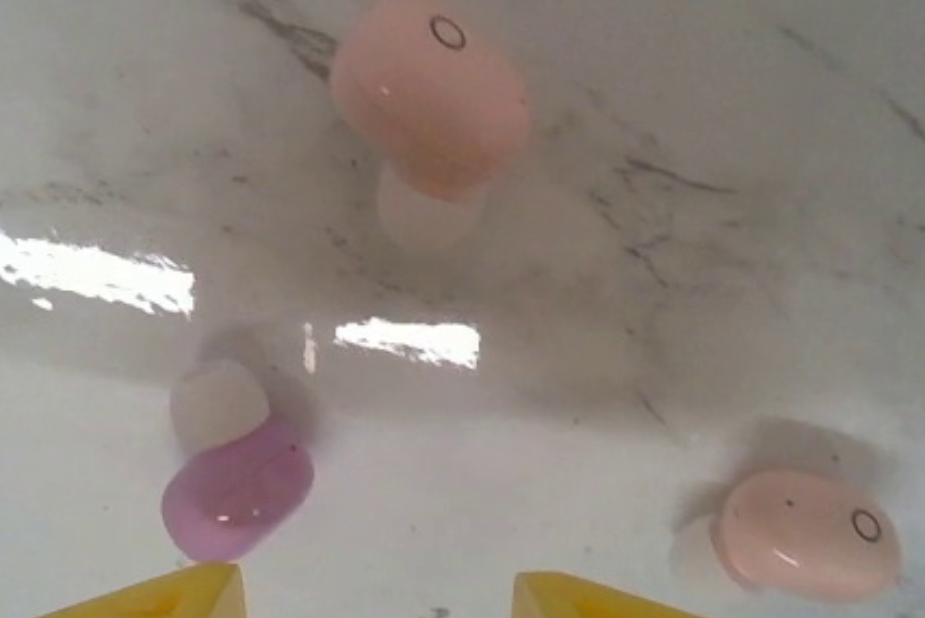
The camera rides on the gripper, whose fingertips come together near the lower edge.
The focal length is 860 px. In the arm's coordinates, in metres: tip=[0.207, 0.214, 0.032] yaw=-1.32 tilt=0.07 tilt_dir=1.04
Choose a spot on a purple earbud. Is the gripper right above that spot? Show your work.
Purple earbud: at (237, 486)
Going straight down, the gripper lands at: (388, 462)
Gap right in the picture ≈ -0.020 m
Gap up in the picture ≈ 0.000 m
Picture right, in the arm's axes = (cos(yaw), sin(yaw)) = (cos(-1.32), sin(-1.32)) = (0.248, -0.969)
Picture up, in the arm's axes = (-sin(yaw), cos(yaw)) = (0.969, 0.248)
Move = gap right × picture right + gap up × picture up = -0.020 × (0.248, -0.969) + 0.000 × (0.969, 0.248) = (-0.005, 0.019) m
Target = tip + move = (0.207, 0.214) + (-0.005, 0.019) = (0.202, 0.233) m
Length of the move = √((-0.005)² + 0.019²) = 0.01965 m
Lined up (within 0.02 m)? 0.01965 < 0.02, so yes
